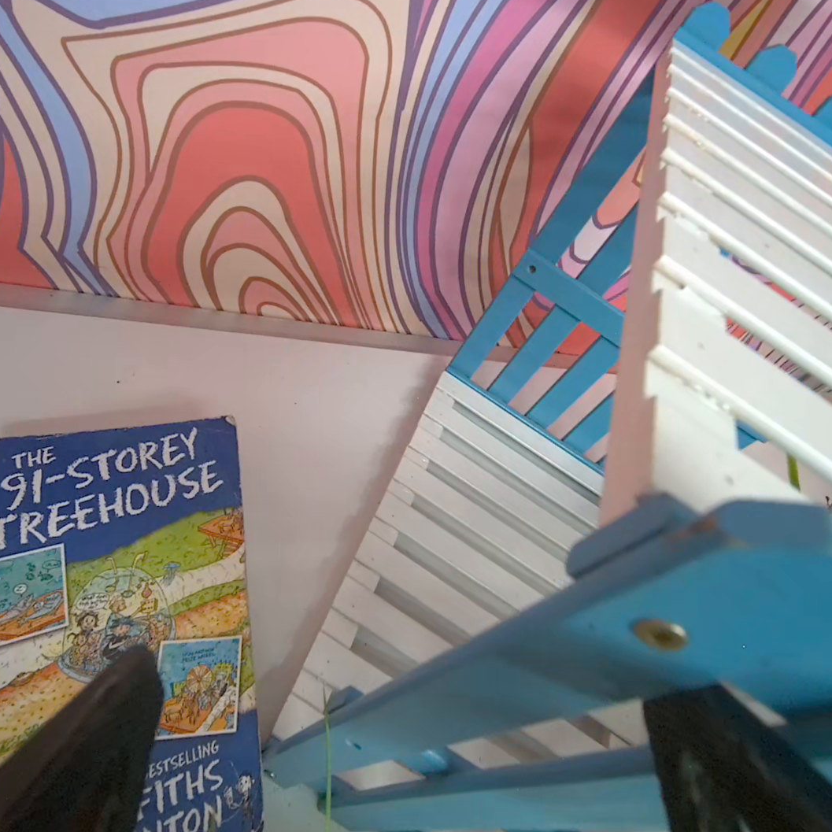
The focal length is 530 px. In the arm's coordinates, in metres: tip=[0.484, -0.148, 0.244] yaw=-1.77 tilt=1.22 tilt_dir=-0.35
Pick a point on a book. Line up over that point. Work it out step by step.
Book: pixel (103, 553)
Going straight down, the gripper lands at: (223, 790)
Gap right in the picture ≈ -0.078 m
Gap up in the picture ≈ 0.089 m
Picture right, in the arm's axes = (cos(yaw), sin(yaw)) = (cos(-1.77), sin(-1.77)) = (-0.198, -0.980)
Picture up, in the arm's axes = (-sin(yaw), cos(yaw)) = (0.980, -0.198)
Move = gap right × picture right + gap up × picture up = -0.078 × (-0.198, -0.980) + 0.089 × (0.980, -0.198) = (0.103, 0.059) m
Goal = tip + move = (0.484, -0.148) + (0.103, 0.059) = (0.587, -0.089) m
Length of the move = √(0.103² + 0.059²) = 0.119 m
Already lined up (within 0.02 m)? 0.119 ≥ 0.02, so no
